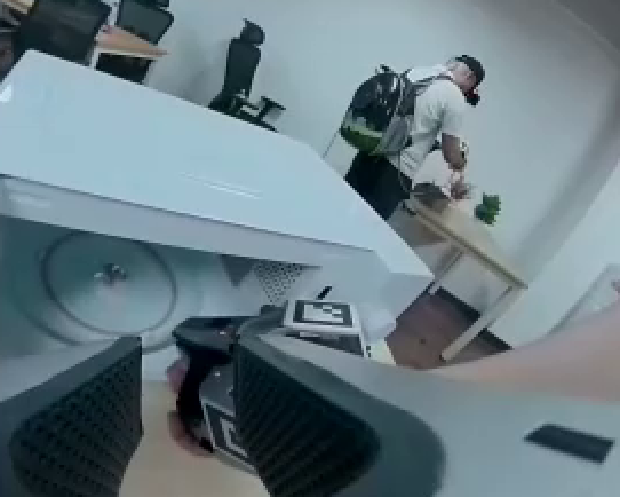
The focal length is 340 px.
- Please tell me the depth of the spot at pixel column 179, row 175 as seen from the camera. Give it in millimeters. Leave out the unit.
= 254
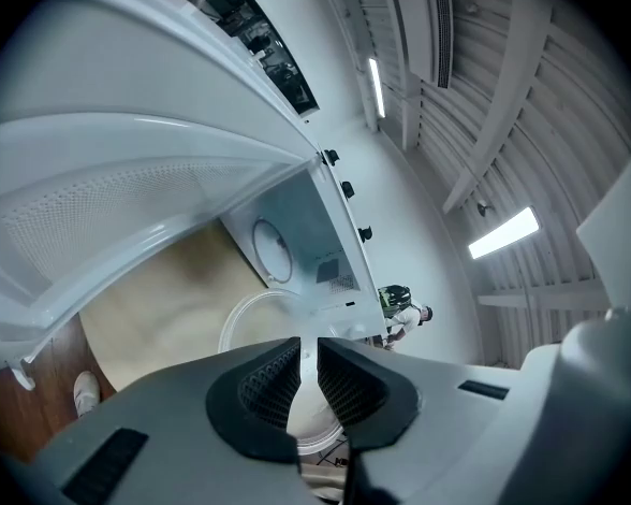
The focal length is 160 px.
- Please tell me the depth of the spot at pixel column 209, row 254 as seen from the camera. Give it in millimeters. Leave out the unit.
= 284
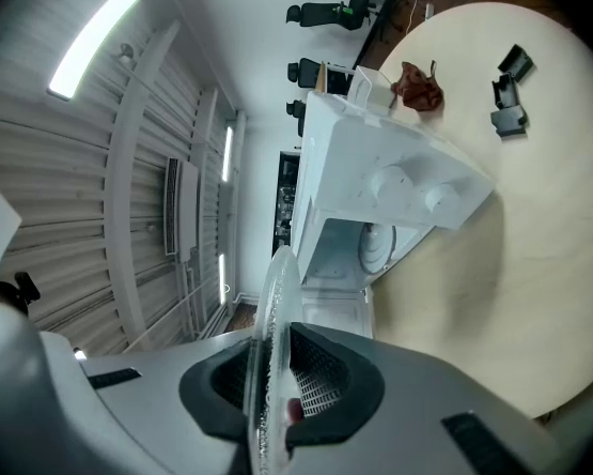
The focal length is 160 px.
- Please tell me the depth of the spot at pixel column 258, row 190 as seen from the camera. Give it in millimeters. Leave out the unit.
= 4329
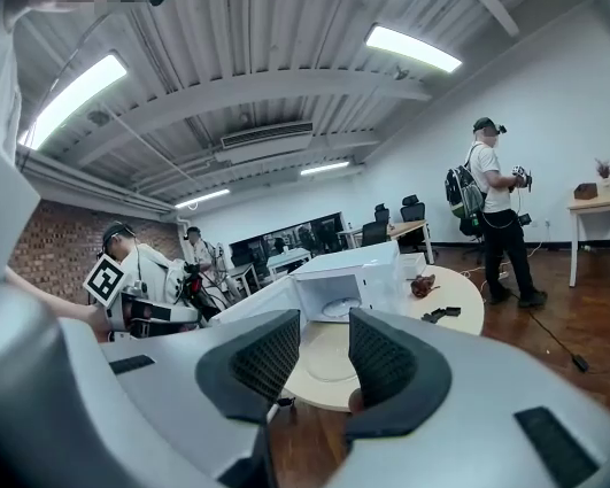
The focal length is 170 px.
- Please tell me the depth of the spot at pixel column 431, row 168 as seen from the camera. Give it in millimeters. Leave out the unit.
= 2523
